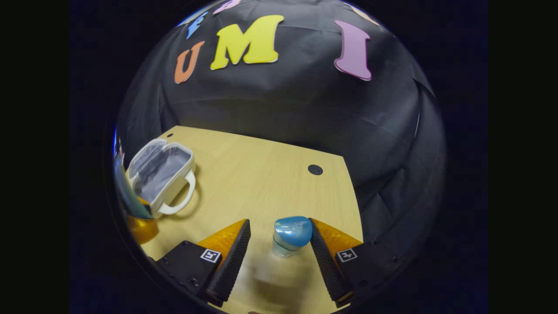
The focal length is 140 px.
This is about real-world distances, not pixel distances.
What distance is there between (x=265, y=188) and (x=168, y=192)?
256 millimetres

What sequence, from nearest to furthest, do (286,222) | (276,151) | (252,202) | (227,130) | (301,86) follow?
1. (286,222)
2. (252,202)
3. (301,86)
4. (276,151)
5. (227,130)

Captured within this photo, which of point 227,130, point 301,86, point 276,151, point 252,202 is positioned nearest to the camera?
point 252,202

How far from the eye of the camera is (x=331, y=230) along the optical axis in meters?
0.111

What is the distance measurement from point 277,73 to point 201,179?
48.1cm

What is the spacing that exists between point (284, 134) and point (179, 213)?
493 mm

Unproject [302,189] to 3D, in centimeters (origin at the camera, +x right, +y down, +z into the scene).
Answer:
(5.9, 9.5, 36.7)

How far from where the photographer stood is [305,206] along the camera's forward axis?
31.9cm

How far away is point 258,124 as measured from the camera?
55.8 cm

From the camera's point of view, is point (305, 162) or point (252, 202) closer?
point (252, 202)

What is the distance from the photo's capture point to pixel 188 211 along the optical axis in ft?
0.840

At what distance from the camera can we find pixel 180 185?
0.911 feet

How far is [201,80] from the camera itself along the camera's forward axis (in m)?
0.462

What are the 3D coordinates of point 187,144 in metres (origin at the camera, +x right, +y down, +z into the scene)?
(-0.420, -0.076, 0.509)

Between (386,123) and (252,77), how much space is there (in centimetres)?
57.9

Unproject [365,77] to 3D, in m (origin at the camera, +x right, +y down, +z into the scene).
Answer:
(0.295, -0.325, 0.327)

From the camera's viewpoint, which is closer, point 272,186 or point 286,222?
point 286,222

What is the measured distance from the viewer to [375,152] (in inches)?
19.90

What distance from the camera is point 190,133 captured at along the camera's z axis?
59.0cm

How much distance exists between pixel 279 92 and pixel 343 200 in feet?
1.516

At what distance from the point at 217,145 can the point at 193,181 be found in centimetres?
26.5

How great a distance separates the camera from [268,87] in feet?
1.473
